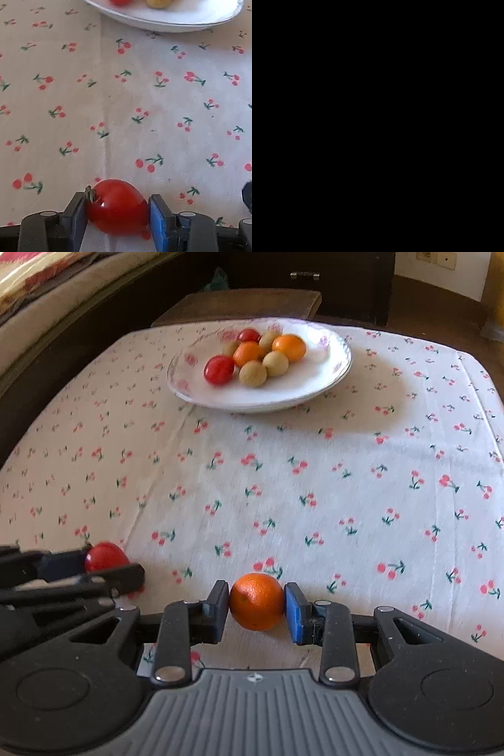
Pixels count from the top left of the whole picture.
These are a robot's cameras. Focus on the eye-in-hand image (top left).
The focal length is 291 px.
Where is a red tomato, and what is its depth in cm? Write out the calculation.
Position in the image: (116, 206)
Edges: (117, 235), (119, 179)
Span in pixels = sqrt((119 - 117)**2 + (235 - 179)**2) = 56 px
Physical span ~ 2.9 cm
Distance = focal length * physical span / span in pixels = 291 * 2.9 / 56 = 15.1 cm
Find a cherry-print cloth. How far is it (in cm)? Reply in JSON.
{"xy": [43, 47], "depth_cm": 24.0}
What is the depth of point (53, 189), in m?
0.178
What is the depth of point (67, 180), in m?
0.182
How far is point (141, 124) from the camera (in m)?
0.210
